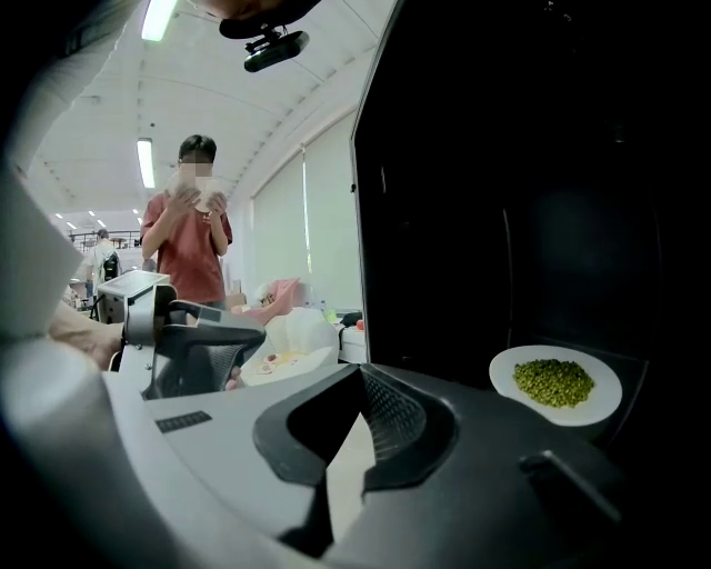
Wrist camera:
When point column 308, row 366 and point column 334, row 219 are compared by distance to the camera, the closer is point column 308, row 366.
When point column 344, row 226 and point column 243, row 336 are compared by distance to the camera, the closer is point column 243, row 336.
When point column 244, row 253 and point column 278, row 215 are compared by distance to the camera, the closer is point column 278, row 215.
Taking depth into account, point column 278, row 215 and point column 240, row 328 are 2.36 m apart.
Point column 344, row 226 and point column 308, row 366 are 1.12 m apart.
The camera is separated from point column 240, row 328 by 0.15 m.
